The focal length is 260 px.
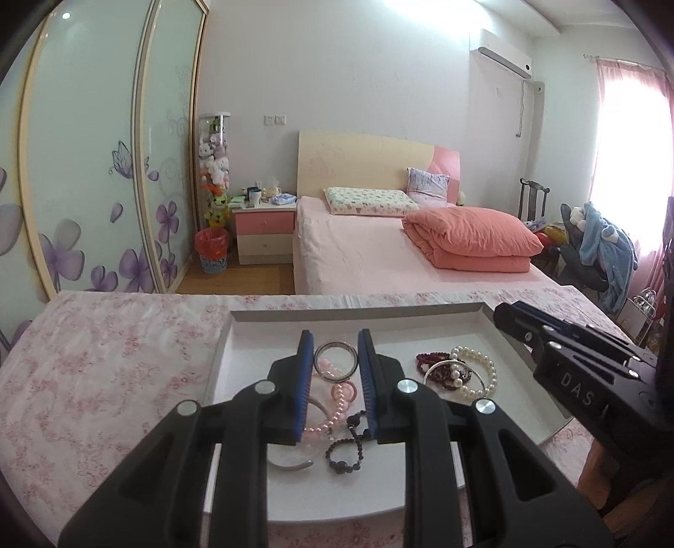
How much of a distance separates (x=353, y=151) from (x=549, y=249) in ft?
6.252

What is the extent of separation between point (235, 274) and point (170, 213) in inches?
26.02

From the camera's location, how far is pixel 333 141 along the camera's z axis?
1.865 meters

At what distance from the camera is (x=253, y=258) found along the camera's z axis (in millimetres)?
1913

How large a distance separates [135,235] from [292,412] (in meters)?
1.471

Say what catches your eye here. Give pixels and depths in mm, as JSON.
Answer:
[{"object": "white tray", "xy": [421, 313], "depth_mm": 301}]

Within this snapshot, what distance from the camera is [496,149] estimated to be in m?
2.142

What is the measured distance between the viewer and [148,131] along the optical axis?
39.35 inches

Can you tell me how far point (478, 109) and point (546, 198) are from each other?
119.0cm

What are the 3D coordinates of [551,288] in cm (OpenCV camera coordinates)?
(49.3, 3.0, 44.0)

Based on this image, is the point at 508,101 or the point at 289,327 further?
the point at 508,101

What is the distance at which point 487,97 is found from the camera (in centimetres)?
184.1

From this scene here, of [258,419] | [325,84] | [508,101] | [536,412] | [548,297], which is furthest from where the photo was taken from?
[508,101]

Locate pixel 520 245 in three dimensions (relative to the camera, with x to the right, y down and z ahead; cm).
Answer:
(96.1, -15.1, 109.5)

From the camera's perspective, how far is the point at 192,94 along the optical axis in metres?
1.440

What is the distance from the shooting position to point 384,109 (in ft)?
6.041

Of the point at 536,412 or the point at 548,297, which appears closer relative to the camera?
the point at 536,412

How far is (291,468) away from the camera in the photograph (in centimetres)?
14.6
